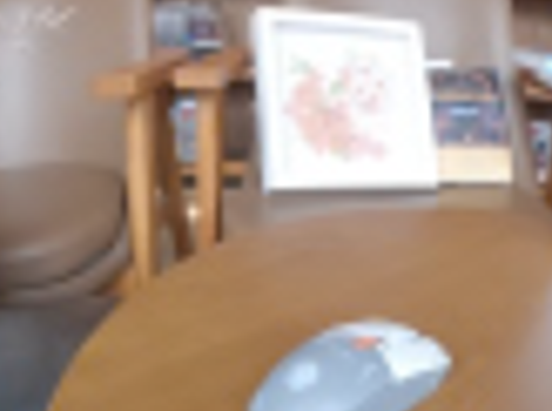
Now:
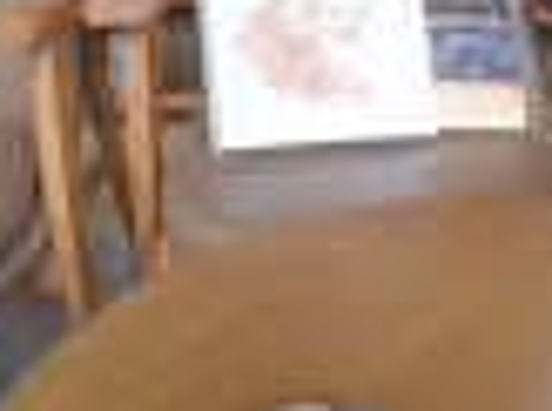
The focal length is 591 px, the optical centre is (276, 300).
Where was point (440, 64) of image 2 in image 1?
[443, 130]
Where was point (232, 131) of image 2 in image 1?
[278, 175]
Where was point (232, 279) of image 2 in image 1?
[280, 241]
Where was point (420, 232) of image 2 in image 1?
[403, 224]
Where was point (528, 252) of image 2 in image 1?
[475, 237]
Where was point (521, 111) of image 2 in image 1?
[508, 167]
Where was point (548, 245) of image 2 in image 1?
[491, 234]
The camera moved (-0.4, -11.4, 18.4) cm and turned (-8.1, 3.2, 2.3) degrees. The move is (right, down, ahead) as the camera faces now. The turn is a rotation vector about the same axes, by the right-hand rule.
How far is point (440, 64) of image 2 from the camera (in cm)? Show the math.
Match in image 1: (443, 130)
Lens distortion: too large to triangulate
Depth ≈ 72.1 cm
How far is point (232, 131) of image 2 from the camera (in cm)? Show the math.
Match in image 1: (278, 175)
Lens distortion: too large to triangulate
Depth ≈ 64.0 cm
